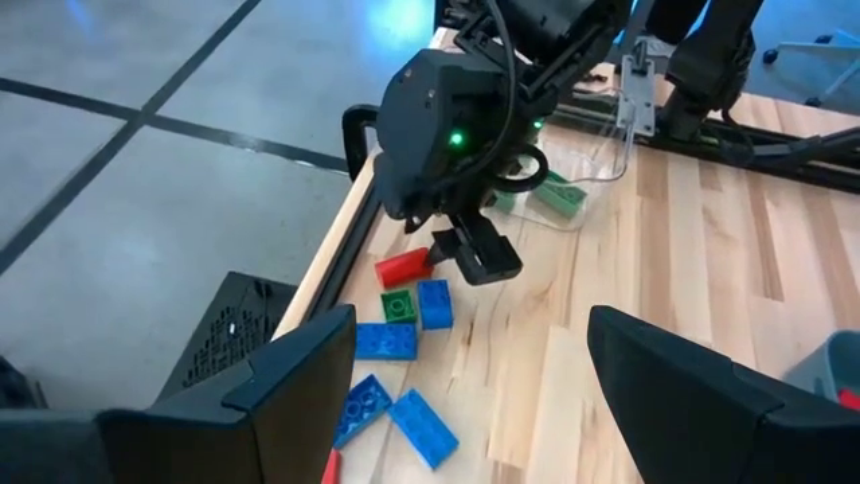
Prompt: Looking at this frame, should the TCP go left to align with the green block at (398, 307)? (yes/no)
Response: Yes

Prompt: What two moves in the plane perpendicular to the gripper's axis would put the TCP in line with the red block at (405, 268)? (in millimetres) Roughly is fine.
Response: Left 43 mm, then down 127 mm

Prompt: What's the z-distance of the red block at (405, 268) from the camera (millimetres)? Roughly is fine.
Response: About 469 mm

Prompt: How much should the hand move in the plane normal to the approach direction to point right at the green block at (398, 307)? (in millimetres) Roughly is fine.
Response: Left 49 mm, then down 160 mm

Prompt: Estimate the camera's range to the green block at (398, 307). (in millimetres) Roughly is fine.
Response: About 455 mm

